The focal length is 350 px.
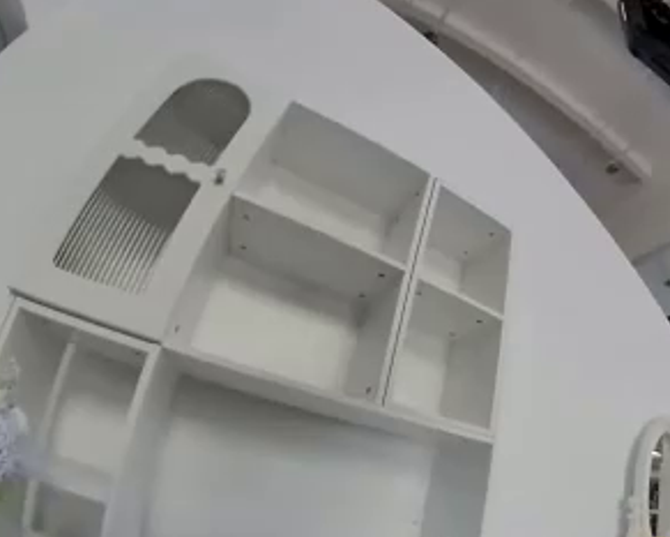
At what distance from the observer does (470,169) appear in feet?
4.551

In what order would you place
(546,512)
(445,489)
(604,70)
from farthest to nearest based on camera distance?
1. (604,70)
2. (546,512)
3. (445,489)

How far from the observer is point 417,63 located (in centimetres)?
165.6

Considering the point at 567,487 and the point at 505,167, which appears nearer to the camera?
the point at 567,487

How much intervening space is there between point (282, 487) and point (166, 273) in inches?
21.11

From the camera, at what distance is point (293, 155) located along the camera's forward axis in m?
1.028

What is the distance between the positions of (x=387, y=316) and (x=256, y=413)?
1.300 ft

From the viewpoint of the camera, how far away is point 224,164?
73.5cm

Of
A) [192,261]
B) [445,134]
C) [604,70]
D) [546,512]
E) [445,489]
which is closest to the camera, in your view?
[192,261]

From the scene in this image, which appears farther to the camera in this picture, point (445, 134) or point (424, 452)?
point (445, 134)

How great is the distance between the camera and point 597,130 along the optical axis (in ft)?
14.173

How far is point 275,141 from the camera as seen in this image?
3.029 ft

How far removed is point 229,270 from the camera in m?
0.907

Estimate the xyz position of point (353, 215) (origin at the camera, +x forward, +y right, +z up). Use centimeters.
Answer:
(109.2, 5.3, 16.0)

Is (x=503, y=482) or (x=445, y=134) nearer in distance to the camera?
(x=503, y=482)

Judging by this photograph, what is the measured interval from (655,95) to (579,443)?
5551 mm

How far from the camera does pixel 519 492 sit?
80.5 centimetres

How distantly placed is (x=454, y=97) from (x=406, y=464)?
161.1cm

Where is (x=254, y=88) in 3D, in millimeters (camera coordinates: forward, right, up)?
(851, -199, 423)

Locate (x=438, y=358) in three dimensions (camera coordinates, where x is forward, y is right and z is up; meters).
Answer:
(0.958, 0.297, -0.255)

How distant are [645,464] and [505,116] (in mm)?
1846

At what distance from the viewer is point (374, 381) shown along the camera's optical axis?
2.193 ft

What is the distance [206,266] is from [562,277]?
1.331 meters
